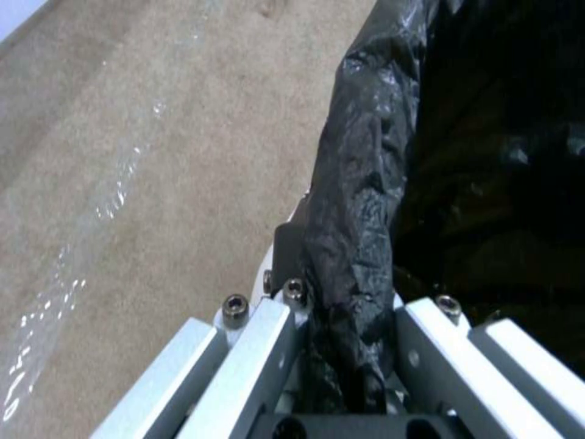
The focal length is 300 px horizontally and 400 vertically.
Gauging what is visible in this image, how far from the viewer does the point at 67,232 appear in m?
0.422

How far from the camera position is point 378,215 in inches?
3.78

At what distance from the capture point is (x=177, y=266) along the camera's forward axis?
1.457 ft

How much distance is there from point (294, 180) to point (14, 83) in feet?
1.598

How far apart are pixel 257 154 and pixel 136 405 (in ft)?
1.698

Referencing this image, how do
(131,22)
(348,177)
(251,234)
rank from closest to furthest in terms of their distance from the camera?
(348,177)
(251,234)
(131,22)

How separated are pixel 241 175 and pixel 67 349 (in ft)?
1.023

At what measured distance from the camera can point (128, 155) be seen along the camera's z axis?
1.625 feet

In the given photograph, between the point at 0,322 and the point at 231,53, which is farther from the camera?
the point at 231,53

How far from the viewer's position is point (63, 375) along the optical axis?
356 millimetres

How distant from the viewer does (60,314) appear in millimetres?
380

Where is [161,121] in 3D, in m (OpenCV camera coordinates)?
(-0.238, -0.133, 0.539)

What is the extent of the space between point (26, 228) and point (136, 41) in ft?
1.127

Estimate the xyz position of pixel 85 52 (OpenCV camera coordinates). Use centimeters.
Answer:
(-39.2, -23.5, 55.5)

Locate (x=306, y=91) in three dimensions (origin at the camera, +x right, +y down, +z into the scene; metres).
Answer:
(0.032, -0.216, 0.673)

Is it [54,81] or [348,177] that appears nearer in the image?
[348,177]

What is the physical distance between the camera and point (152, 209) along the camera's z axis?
1.537 ft

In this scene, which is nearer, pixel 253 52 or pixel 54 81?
pixel 54 81

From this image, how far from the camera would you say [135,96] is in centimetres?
54.6

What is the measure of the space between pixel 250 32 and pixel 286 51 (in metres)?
0.093

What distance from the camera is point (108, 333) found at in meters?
0.386

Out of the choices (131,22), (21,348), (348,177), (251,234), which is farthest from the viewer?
(131,22)

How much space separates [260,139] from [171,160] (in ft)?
0.550
